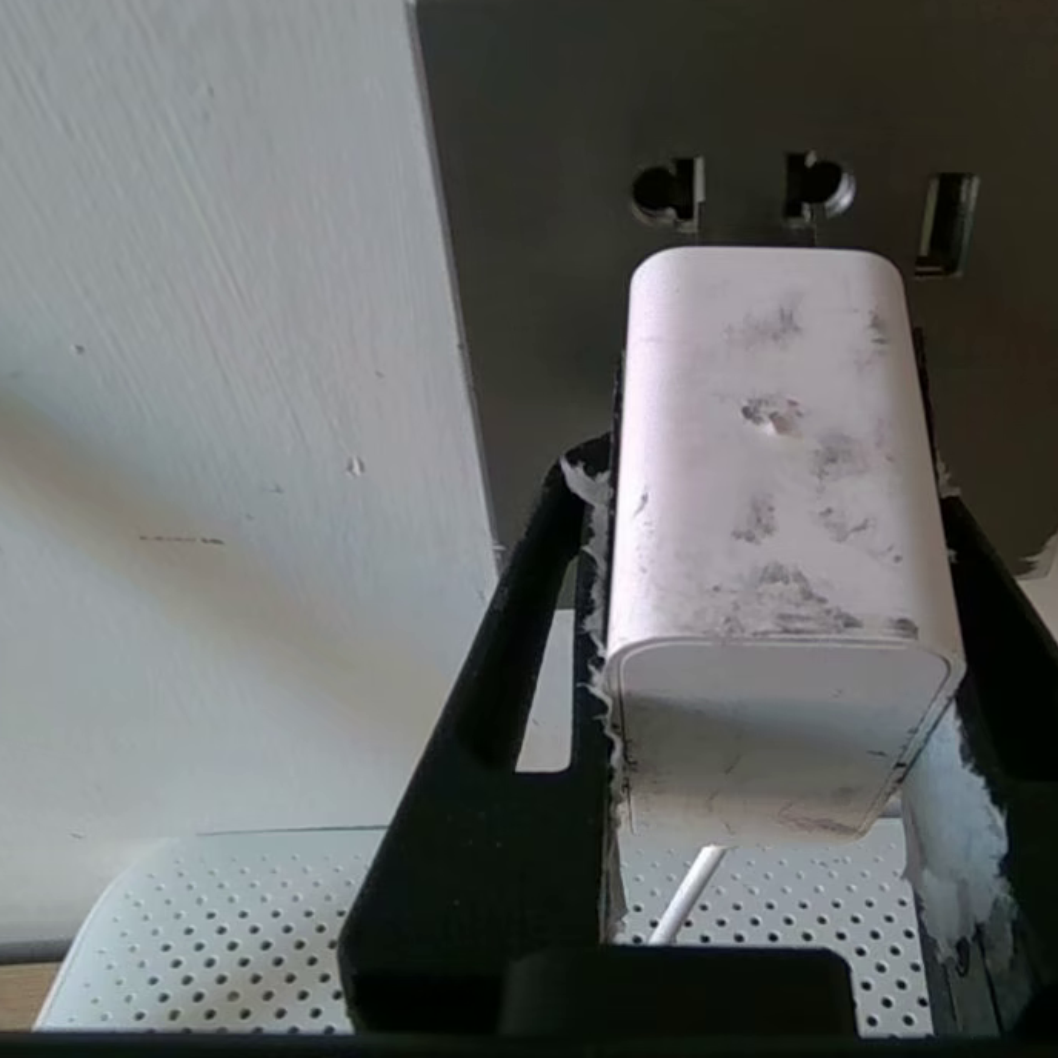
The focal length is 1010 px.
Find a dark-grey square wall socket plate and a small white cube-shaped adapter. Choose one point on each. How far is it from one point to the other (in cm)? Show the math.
Dark-grey square wall socket plate: pixel (1001, 76), depth ≈ 10.9 cm
Small white cube-shaped adapter: pixel (783, 671), depth ≈ 8.7 cm
Offset in the image plane ≈ 6.7 cm
Depth offset = 10.9 - 8.7 = 2.2 cm
Distance = sqrt(offset in the image plane^2 + depth offset^2) = sqrt(6.7^2 + 2.2^2) = 7.1 cm
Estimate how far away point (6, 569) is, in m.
0.159
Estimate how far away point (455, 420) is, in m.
0.145
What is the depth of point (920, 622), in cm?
8.5
